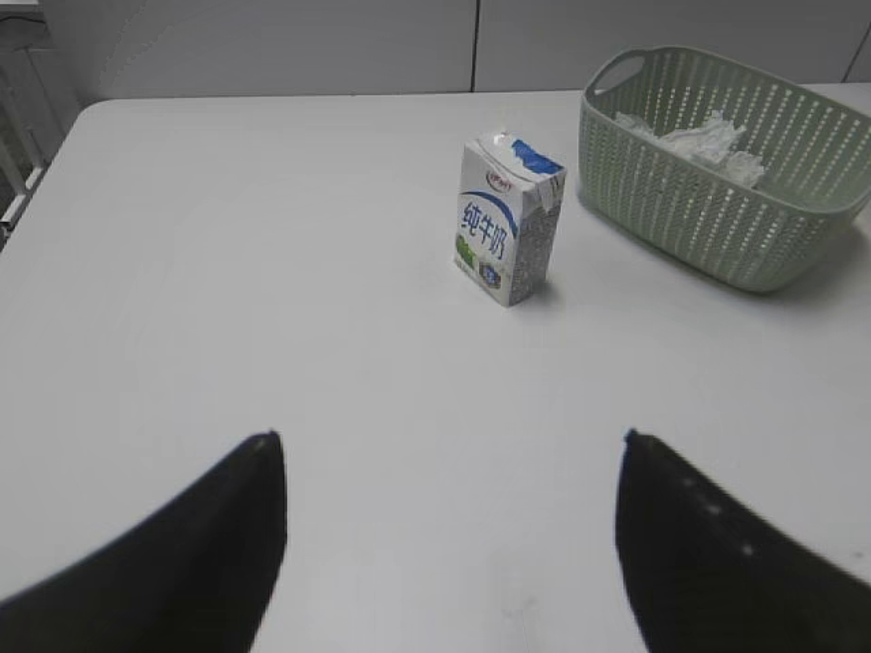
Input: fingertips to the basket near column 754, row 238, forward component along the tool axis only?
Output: ~34.6 cm.
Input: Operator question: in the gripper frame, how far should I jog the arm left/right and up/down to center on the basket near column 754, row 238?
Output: Right by 21.0 cm, down by 4.4 cm.
